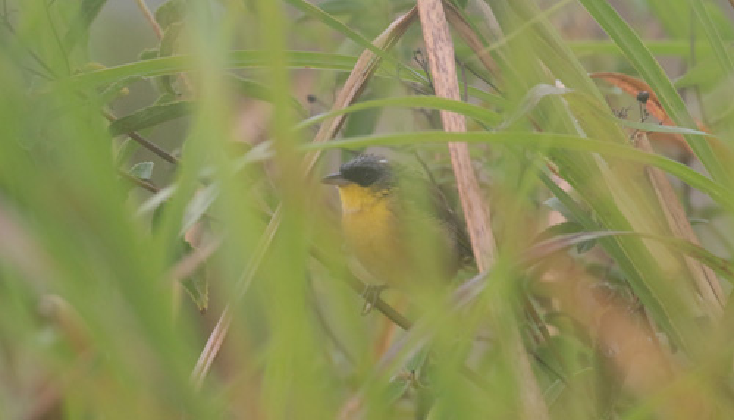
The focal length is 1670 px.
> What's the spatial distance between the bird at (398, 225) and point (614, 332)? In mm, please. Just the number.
237
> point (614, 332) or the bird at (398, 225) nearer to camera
point (614, 332)
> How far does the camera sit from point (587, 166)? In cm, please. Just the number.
47.2
